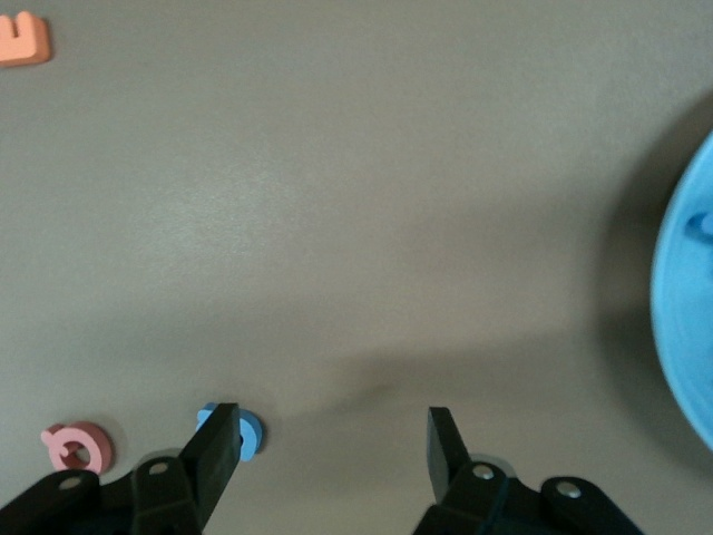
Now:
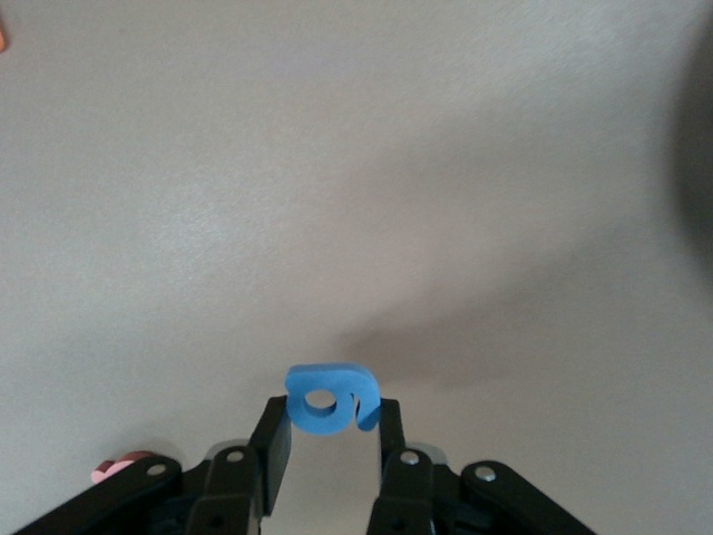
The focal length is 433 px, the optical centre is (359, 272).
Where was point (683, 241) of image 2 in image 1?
[594, 344]
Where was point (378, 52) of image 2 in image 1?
[355, 126]
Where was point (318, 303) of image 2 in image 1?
[265, 328]
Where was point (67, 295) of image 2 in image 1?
[55, 274]
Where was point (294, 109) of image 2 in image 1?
[276, 159]
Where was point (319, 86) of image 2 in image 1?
[300, 143]
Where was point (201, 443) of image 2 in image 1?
[145, 427]
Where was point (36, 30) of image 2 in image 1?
[77, 50]
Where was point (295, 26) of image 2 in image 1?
[290, 89]
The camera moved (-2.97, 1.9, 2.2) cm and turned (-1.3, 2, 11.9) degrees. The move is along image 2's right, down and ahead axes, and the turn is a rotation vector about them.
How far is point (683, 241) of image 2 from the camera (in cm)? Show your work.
Match in image 1: (594, 344)
Lens distortion: small
With the camera's turn undone = (594, 344) rotated by (1.3, -2, -11.9) degrees = (583, 285)
Parallax in x = 583 - 683 = -100 px
Pixels from centre = 583 - 359 = 224 px
Depth = (focal length * move right - pixels from centre * move ahead) / parallax = (433 * (-2.97) - 224 * 2.2) / (-100) = (-1286.01 - 492.8) / (-100) = -1778.81 / (-100) = 17.8 cm
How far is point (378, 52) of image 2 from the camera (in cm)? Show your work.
Match in image 1: (355, 126)
Lens distortion: small
With the camera's turn undone = (355, 126) rotated by (1.3, -2, -11.9) degrees = (309, 120)
Parallax in x = 309 - 378 = -69 px
Pixels from centre = 309 - 359 = -50 px
Depth = (focal length * move right - pixels from centre * move ahead) / parallax = (433 * (-2.97) - (-50) * 2.2) / (-69) = (-1286.01 - (-110)) / (-69) = -1176.01 / (-69) = 17.0 cm
